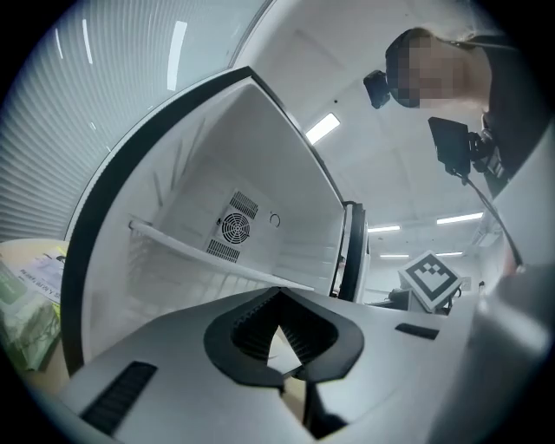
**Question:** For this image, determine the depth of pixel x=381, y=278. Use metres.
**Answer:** 4.676 m.

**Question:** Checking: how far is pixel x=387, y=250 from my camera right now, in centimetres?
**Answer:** 448.8 cm.

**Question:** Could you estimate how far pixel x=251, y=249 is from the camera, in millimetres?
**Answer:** 380 mm.

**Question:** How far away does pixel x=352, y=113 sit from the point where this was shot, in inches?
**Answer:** 67.5 in.

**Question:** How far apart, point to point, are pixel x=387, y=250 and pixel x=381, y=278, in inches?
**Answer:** 53.7 in.

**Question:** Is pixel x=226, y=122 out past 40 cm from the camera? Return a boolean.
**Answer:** False

